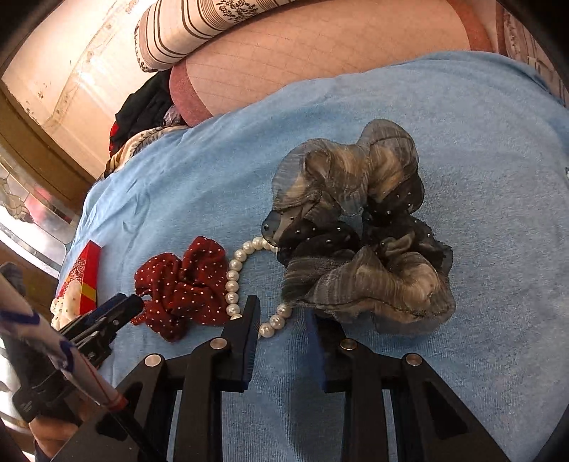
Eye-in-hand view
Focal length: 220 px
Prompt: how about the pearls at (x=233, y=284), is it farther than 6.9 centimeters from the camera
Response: Yes

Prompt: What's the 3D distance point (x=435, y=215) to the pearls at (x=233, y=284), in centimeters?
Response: Close to 15.0 centimeters.

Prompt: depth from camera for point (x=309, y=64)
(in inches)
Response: About 12.0 inches.

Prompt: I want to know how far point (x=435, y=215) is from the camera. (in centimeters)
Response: It's roughly 11.7 centimeters from the lens.

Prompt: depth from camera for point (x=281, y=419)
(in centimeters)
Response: 9.6 centimeters or so.

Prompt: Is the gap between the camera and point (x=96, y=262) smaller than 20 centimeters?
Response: No

